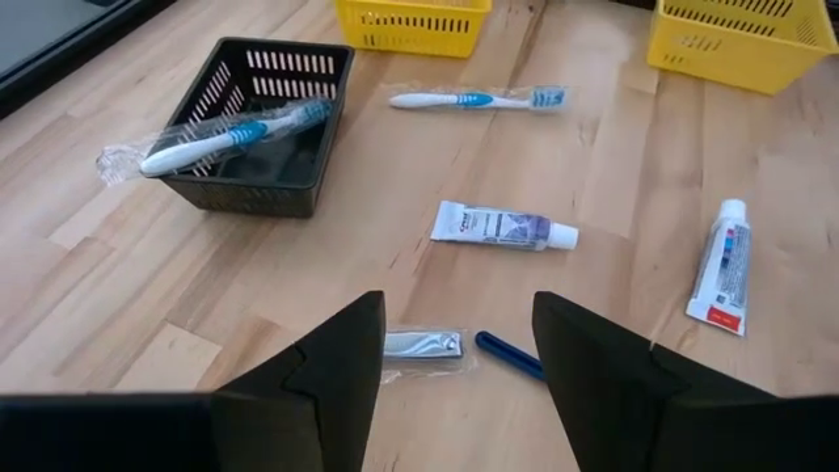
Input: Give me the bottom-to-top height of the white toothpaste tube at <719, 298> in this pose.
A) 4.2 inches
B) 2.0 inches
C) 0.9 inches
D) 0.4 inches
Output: C
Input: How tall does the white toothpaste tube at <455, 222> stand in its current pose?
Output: 0.8 inches
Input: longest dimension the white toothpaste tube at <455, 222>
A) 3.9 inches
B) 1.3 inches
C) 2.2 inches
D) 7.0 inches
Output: A
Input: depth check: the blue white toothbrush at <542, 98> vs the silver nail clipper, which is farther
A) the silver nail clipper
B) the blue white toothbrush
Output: B
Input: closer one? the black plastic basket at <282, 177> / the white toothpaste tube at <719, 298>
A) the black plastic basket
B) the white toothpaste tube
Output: B
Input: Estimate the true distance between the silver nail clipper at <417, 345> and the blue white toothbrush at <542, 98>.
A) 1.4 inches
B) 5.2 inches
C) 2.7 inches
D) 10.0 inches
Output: D
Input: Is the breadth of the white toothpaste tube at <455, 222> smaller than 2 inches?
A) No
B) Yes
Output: B
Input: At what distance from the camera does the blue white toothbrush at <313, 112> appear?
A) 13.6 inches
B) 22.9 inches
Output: A
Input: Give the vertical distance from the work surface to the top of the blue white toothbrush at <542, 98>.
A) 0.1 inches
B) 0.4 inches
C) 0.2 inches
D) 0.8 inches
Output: D
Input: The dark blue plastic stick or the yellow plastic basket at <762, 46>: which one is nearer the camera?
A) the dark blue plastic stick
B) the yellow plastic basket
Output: A
